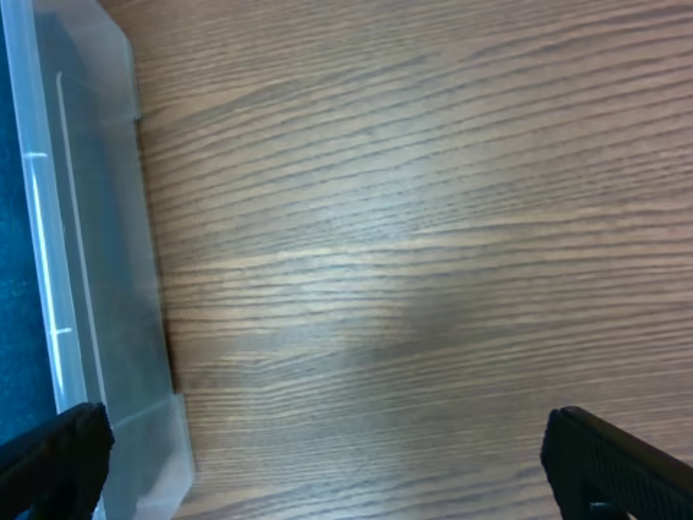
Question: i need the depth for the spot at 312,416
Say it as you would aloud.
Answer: Thirty-three centimetres

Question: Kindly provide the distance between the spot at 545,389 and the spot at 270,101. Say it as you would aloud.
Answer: Twenty-seven centimetres

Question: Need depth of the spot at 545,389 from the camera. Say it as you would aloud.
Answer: Thirty-one centimetres

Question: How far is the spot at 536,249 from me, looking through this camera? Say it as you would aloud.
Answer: Thirty-one centimetres

